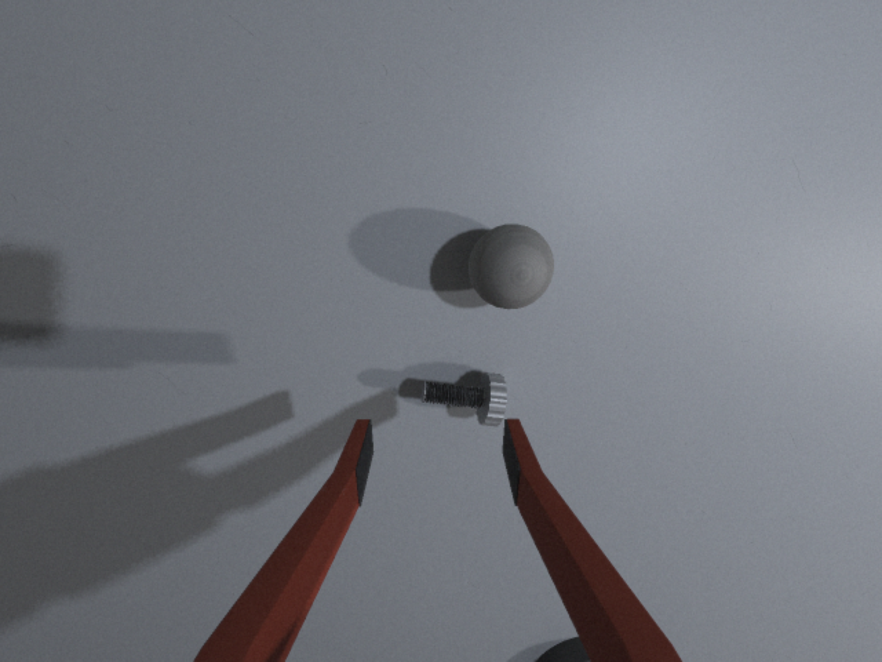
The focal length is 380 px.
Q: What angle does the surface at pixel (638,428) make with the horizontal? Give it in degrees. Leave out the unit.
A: 0
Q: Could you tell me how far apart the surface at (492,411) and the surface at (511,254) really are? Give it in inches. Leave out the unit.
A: 3
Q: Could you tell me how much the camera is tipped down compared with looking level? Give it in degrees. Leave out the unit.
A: 70
